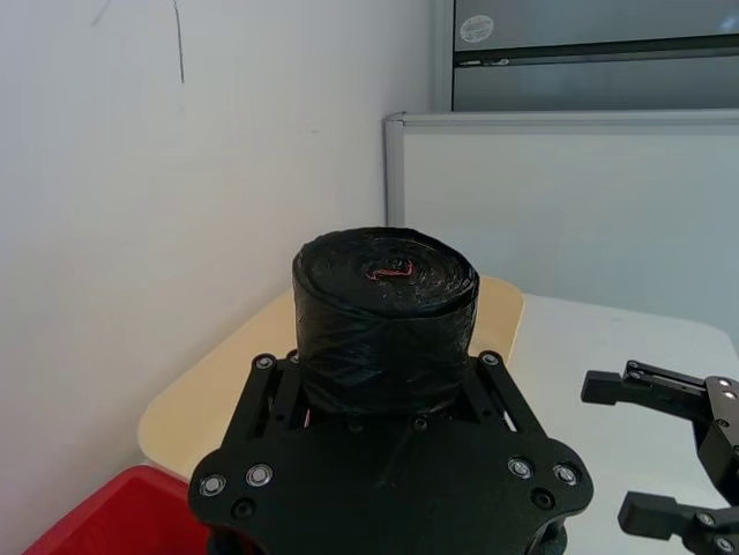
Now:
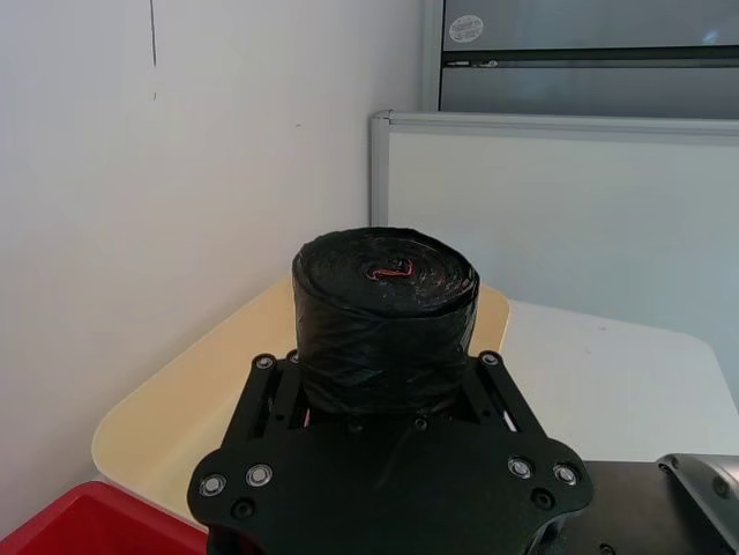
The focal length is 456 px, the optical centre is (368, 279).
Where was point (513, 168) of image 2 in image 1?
[525, 165]
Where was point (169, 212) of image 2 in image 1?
[198, 220]
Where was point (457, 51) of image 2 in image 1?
[469, 51]
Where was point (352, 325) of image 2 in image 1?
on the gripper
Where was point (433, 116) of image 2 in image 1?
[445, 116]
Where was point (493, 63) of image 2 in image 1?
[505, 61]
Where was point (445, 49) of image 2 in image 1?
[456, 49]
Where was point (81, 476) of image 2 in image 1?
[129, 461]
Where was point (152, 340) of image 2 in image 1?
[186, 339]
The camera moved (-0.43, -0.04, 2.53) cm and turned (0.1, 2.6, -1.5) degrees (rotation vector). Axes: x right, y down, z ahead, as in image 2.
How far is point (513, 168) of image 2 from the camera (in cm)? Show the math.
Same point in image 1: (525, 165)
Lens distortion: small
With the camera's turn undone = (525, 165) rotated by (-0.1, -2.6, 1.5) degrees = (505, 171)
Parallax in x = 505 - 513 = -8 px, too small to triangulate
Estimated depth: about 71.2 cm
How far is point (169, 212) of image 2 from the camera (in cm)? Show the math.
Same point in image 1: (198, 220)
Lens distortion: small
With the camera's turn undone = (198, 220) rotated by (-0.1, -2.6, 1.5) degrees = (176, 215)
Parallax in x = 176 - 169 = 7 px, too small to triangulate
Estimated depth: about 38.5 cm
